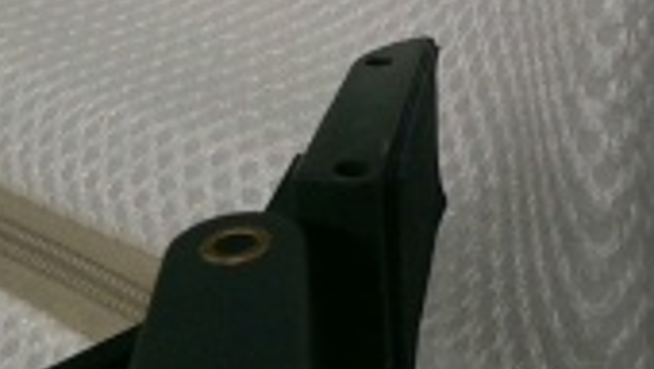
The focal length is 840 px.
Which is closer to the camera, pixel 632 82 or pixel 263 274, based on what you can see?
pixel 263 274

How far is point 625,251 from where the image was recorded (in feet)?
0.309

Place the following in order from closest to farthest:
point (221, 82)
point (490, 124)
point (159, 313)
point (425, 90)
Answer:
point (159, 313) < point (425, 90) < point (490, 124) < point (221, 82)

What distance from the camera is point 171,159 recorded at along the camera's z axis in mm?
154

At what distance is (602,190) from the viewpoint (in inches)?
3.78

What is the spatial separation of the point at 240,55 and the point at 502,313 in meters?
0.086

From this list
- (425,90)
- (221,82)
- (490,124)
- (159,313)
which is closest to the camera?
(159,313)

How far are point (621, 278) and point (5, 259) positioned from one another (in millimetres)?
114

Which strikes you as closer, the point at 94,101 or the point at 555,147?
the point at 555,147

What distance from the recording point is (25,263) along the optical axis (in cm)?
16.2

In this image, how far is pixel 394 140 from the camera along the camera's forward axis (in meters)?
0.081

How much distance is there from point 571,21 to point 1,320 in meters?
0.110

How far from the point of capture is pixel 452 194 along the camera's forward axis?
123 millimetres

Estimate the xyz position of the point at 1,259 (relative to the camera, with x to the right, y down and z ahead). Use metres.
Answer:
(-0.056, 0.012, 0.166)

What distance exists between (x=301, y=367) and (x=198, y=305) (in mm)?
11

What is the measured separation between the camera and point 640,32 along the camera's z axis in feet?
0.326

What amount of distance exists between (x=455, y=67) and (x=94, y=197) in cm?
6.7

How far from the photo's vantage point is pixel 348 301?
78 millimetres

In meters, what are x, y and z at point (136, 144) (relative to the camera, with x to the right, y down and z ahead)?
(-0.033, -0.008, 0.159)

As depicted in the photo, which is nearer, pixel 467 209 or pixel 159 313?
pixel 159 313

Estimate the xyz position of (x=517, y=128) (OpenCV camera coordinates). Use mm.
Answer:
(27, -8, 118)

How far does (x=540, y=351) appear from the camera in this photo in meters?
0.099
